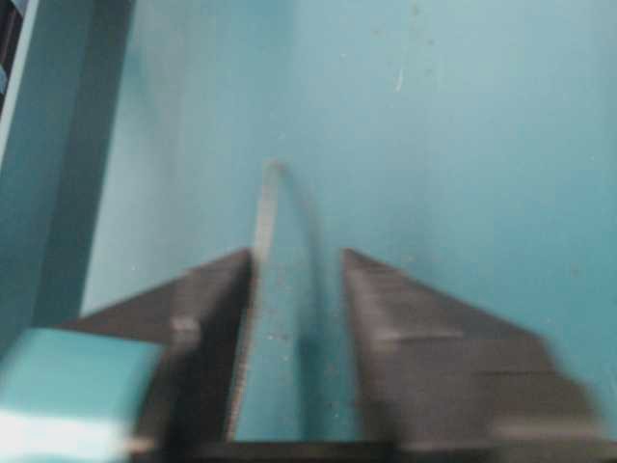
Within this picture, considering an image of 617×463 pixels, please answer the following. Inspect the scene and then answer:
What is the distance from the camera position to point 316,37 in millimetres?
224

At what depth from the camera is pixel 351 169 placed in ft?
0.691

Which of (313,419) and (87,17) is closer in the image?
(313,419)

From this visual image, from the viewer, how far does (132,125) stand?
0.210m

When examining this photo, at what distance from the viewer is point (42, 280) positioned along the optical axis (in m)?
0.193

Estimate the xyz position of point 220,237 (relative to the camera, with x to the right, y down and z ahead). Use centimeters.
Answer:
(-2.7, -0.1, 20.1)

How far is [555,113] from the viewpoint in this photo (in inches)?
8.65

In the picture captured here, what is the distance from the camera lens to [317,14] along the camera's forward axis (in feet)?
0.743

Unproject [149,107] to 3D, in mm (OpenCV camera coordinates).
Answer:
(-52, -45, 213)

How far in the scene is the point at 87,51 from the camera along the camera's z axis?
21.7 cm

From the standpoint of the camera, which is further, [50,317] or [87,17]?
[87,17]

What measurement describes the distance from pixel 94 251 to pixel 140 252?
0.56 inches

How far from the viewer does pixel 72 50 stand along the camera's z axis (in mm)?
217

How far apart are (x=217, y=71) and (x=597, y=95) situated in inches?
5.30

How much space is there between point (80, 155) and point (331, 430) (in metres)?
0.119

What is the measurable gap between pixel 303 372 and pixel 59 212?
0.093m
